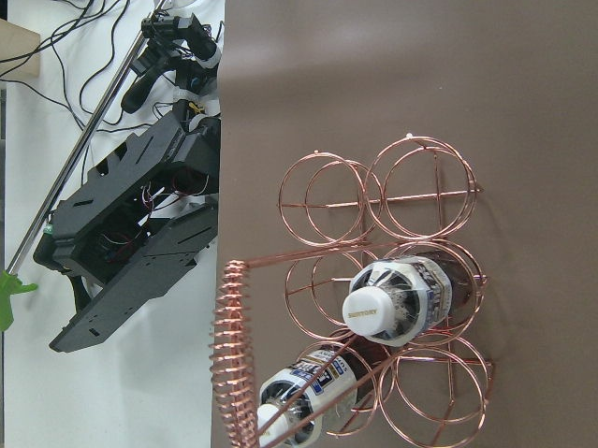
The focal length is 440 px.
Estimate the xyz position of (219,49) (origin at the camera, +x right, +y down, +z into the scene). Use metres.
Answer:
(-0.122, -0.269, 0.671)

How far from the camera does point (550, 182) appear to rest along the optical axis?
1.372 feet

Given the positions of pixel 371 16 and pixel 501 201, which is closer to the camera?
pixel 501 201

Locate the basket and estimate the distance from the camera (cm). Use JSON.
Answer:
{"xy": [420, 195], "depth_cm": 47.1}

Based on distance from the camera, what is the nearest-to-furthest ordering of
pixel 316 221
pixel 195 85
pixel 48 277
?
1. pixel 316 221
2. pixel 195 85
3. pixel 48 277

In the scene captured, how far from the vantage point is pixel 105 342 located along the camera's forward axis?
84.6 centimetres

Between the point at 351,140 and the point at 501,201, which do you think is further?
the point at 351,140

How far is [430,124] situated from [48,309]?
0.86 meters

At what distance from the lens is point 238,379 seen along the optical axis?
0.20 meters

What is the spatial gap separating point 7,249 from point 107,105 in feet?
1.44

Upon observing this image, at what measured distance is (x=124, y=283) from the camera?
0.64 metres

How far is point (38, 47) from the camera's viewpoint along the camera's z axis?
3.004 ft

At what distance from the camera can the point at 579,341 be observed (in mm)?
407

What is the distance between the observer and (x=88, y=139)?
78.7 centimetres

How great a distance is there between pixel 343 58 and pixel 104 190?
1.228 feet

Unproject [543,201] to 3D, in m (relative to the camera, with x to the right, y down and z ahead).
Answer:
(0.236, -0.022, 0.421)

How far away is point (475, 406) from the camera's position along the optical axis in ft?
1.47

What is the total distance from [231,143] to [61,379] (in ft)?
2.21
